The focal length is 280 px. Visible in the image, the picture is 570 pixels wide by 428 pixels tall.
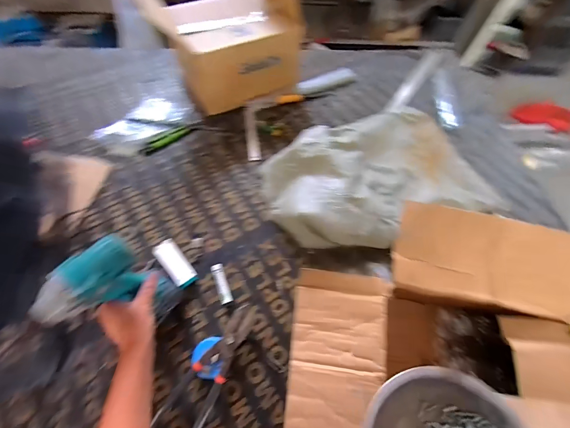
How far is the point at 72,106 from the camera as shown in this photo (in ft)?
2.841

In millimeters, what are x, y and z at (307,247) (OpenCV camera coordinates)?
(54, 78, 661)

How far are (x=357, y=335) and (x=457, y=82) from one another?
3.379 ft

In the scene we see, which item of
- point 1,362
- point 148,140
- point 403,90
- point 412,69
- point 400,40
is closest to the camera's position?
point 1,362

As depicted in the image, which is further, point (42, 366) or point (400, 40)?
point (400, 40)

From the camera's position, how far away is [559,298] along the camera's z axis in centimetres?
47.7

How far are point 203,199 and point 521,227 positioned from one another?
66.0 cm

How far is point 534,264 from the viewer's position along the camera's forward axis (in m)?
0.468

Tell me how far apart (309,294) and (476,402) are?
0.796ft

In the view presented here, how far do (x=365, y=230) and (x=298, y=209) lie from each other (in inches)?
6.15

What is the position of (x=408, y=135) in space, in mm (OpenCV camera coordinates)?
(351, -223, 799)

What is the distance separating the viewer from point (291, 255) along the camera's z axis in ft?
2.208

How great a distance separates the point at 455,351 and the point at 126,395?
1.919ft

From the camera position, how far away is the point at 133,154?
786mm

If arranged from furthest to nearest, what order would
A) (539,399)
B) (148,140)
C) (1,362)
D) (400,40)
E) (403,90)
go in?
(400,40) > (403,90) > (148,140) > (1,362) > (539,399)

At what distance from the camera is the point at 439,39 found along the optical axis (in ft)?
6.095

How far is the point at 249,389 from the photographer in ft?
1.736

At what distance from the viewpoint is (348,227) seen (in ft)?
1.938

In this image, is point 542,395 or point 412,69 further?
point 412,69

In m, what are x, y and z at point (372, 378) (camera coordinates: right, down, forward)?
(0.125, 0.235, 0.401)

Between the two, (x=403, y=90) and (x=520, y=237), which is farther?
(x=403, y=90)

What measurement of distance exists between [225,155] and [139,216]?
0.280 meters

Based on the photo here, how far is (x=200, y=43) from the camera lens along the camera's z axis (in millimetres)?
771
